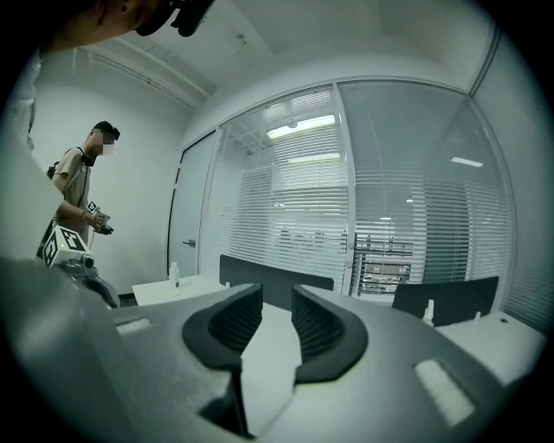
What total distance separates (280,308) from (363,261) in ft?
1.715

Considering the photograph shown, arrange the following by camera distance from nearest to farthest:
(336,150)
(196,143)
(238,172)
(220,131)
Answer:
(336,150)
(238,172)
(220,131)
(196,143)

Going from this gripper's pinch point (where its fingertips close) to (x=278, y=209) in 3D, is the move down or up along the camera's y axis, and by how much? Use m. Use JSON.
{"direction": "up", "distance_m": 0.120}

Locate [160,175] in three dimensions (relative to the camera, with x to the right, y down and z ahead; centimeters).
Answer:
(-190.7, -73.6, 164.4)

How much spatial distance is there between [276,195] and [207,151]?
1241mm

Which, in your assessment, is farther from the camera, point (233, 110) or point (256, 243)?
point (233, 110)

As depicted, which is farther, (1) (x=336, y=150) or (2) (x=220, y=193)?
(2) (x=220, y=193)

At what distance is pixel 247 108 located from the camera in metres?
1.099

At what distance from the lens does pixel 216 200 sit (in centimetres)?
110.1

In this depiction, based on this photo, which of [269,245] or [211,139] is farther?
[211,139]

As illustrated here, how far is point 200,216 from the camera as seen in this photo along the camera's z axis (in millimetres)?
1152

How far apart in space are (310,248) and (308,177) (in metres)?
0.416

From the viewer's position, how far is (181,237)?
4.631 ft

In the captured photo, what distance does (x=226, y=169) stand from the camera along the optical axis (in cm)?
110.7

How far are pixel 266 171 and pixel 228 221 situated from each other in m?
0.480

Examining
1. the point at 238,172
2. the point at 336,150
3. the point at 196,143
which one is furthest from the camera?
the point at 196,143

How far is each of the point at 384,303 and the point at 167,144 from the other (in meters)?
3.243

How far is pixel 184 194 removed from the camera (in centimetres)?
150.9

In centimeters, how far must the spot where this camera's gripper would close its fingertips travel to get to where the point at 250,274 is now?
76.4

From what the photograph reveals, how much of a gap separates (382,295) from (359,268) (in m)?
0.181

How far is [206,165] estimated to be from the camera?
4.356 feet

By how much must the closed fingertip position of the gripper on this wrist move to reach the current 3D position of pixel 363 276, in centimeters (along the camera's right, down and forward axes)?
(42.4, 21.9, 43.4)

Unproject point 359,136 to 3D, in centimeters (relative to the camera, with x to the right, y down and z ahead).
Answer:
(48.9, -50.5, 63.0)

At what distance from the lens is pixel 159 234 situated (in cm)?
161.7

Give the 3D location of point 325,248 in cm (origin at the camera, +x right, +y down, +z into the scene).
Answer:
(25.2, 14.9, 65.6)

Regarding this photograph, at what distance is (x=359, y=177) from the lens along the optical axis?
61.4 cm

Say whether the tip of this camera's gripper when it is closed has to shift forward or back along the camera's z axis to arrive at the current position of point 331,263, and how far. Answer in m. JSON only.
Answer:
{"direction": "forward", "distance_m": 0.524}
